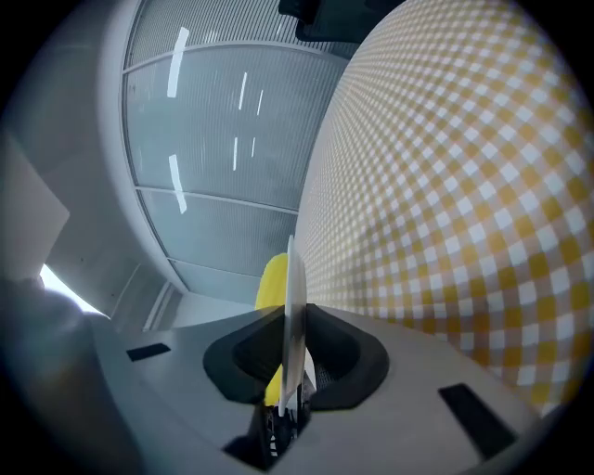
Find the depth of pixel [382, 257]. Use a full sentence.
The camera is separated from pixel [382, 257] by 13 cm.
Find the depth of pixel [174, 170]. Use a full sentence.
The camera is separated from pixel [174, 170] by 81 cm.
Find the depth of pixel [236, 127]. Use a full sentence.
The camera is separated from pixel [236, 127] by 68 cm.
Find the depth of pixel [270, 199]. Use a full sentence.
The camera is separated from pixel [270, 199] by 104 cm.
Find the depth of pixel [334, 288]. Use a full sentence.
The camera is separated from pixel [334, 288] by 22 cm.
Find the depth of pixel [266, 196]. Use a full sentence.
The camera is separated from pixel [266, 196] by 101 cm.
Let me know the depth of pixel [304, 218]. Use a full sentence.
The camera sees pixel [304, 218] at a depth of 61 cm.
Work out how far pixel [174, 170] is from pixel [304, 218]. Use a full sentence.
The distance from pixel [174, 170] to pixel [304, 218] is 110 cm.
